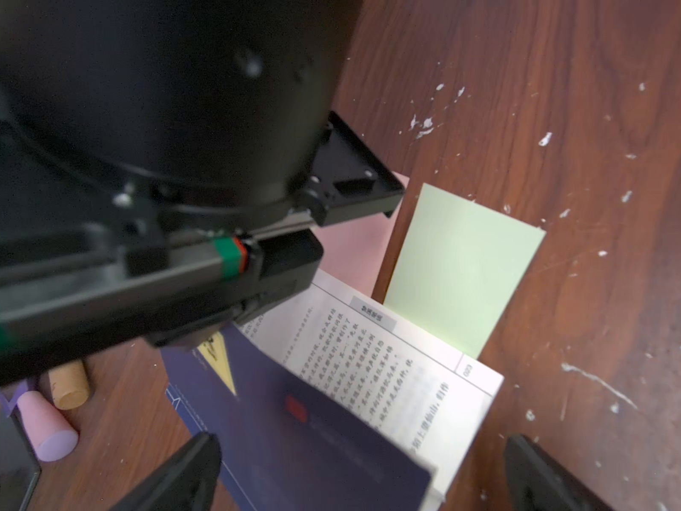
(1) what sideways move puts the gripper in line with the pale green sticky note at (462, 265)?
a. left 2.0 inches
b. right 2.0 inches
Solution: b
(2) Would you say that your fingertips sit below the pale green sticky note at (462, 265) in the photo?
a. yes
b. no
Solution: a
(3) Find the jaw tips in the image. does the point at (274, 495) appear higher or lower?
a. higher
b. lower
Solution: b
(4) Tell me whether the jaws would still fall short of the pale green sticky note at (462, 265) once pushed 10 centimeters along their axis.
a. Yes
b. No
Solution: b
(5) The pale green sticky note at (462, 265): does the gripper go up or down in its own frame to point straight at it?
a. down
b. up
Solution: b
